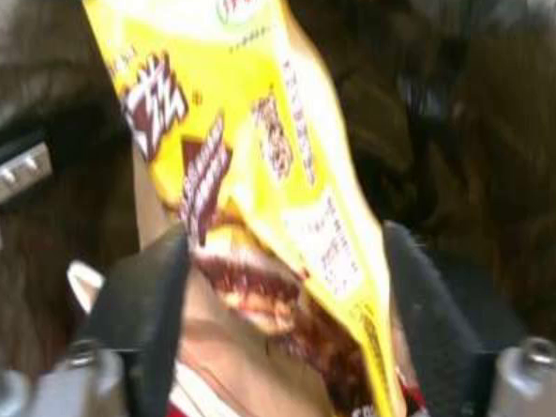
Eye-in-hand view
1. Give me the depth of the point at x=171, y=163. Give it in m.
0.187 metres
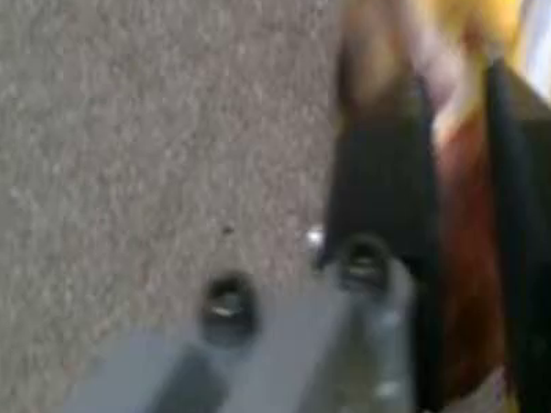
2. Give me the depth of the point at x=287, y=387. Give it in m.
0.075 metres
